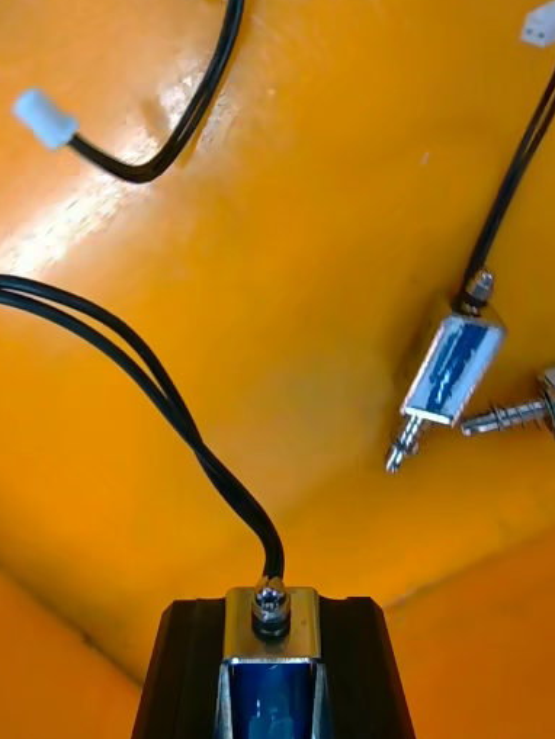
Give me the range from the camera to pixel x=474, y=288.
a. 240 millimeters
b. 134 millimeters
b. 134 millimeters
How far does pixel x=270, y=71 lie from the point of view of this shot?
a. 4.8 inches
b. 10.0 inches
a. 4.8 inches
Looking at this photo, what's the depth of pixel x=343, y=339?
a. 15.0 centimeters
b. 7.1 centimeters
a. 15.0 centimeters
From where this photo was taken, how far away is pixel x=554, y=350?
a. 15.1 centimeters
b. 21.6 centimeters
a. 15.1 centimeters
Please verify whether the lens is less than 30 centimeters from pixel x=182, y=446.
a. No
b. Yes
b. Yes
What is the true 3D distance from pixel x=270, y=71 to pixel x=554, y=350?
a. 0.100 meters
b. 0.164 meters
a. 0.100 meters
